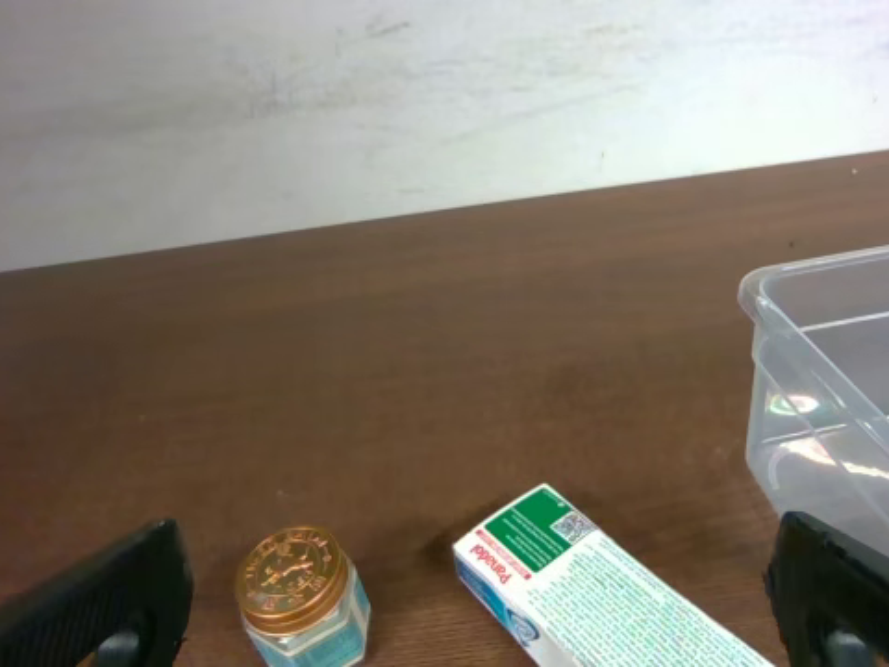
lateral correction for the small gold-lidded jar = left
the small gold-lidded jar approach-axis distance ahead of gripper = 0.08 m
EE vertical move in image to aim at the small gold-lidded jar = down
